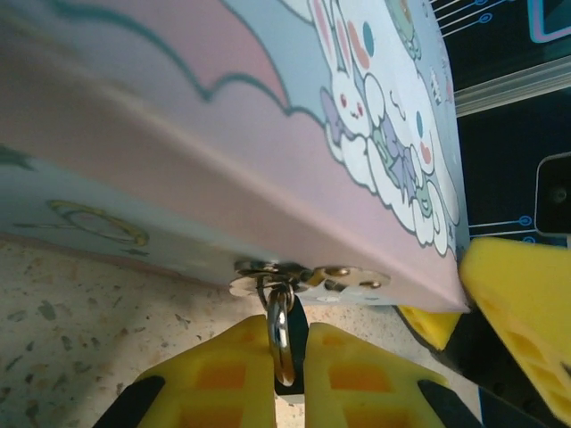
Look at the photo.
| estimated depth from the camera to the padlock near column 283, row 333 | 7.5 cm. |
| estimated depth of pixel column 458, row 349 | 17.4 cm. |
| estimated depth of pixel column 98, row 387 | 9.0 cm. |
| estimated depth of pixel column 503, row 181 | 62.1 cm. |
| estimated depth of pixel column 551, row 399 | 11.0 cm. |
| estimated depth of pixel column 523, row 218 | 58.5 cm. |
